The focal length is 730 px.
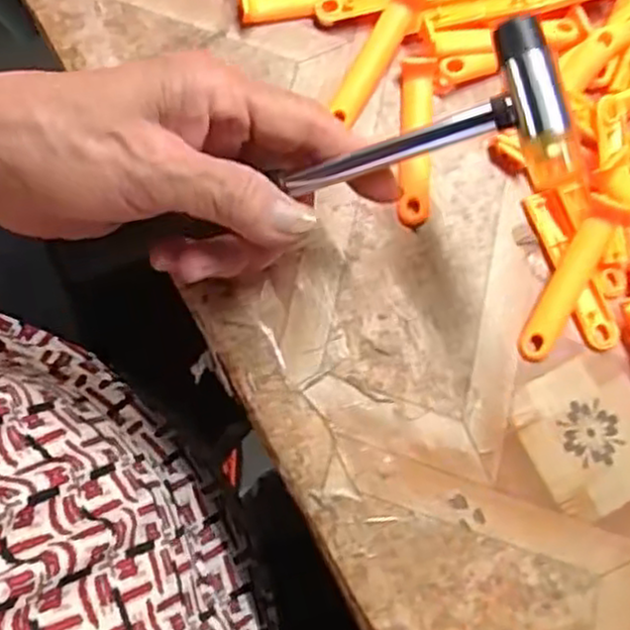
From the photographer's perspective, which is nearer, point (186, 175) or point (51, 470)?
point (186, 175)

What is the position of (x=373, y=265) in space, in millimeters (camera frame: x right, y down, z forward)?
(26, -22, 325)

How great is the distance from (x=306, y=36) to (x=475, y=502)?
22.8cm

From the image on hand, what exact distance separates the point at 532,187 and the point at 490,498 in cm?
14.2

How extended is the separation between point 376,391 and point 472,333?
50 mm

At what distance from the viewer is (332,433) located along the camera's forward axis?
311 millimetres

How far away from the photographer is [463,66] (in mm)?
336

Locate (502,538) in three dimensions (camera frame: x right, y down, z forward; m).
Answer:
(0.079, 0.094, 0.307)

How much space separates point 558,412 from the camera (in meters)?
0.317

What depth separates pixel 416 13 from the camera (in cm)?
33.9

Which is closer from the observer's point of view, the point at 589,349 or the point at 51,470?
the point at 51,470

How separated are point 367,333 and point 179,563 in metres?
0.133

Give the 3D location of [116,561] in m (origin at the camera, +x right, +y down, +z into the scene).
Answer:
(-0.078, 0.097, 0.289)

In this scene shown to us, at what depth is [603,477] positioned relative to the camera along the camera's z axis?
0.313m

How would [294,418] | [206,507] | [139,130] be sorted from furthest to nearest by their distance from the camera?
[206,507] > [294,418] > [139,130]

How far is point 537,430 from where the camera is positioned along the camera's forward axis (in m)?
0.315

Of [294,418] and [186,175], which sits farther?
[294,418]

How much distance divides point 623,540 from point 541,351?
0.086m

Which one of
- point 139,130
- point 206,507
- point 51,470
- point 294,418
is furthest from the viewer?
point 206,507

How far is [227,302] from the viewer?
318 millimetres

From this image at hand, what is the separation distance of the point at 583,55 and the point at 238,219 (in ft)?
0.639

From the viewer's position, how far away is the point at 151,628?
286 millimetres

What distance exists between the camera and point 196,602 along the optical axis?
331mm
